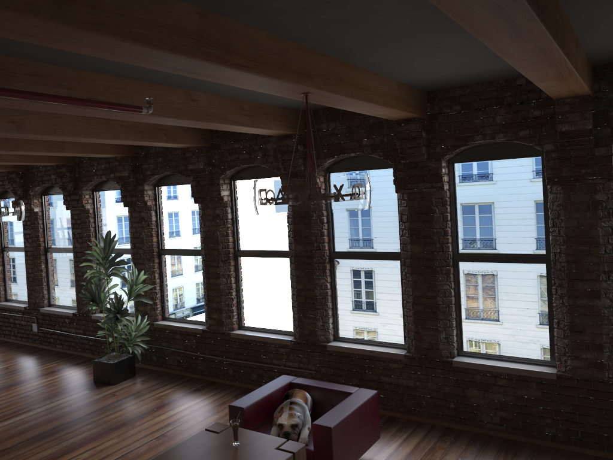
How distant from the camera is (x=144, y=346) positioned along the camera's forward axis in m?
7.48

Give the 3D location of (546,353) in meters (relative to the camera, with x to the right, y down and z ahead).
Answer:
(2.27, 1.40, 5.01)

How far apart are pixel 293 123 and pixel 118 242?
4.04 meters

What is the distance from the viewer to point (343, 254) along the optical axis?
20.2 ft

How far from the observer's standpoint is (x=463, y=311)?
5.43 m

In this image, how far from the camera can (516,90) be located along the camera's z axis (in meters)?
4.85

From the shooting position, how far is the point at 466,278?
5.39 meters

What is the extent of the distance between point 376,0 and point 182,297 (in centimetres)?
590

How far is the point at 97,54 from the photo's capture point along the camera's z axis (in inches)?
94.6

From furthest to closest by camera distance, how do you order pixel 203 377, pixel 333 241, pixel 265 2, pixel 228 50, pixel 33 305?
pixel 33 305 → pixel 203 377 → pixel 333 241 → pixel 228 50 → pixel 265 2

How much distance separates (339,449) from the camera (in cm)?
425

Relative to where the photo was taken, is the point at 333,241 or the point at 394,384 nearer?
the point at 394,384

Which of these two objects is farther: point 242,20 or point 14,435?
point 14,435

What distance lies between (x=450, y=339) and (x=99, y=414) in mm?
4114

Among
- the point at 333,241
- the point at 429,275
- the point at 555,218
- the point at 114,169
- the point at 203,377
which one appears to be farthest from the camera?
the point at 114,169

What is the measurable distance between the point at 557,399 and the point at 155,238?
5.55 metres

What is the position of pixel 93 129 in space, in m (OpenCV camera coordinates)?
(-2.19, -0.78, 5.44)

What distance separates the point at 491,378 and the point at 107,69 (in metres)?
4.37

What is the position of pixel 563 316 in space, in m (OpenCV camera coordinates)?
(2.32, 1.00, 4.79)

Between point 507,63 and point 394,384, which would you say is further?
point 394,384

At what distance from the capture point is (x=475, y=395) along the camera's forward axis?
17.2 feet

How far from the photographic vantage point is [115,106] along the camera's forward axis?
321 centimetres

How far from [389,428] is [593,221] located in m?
2.81
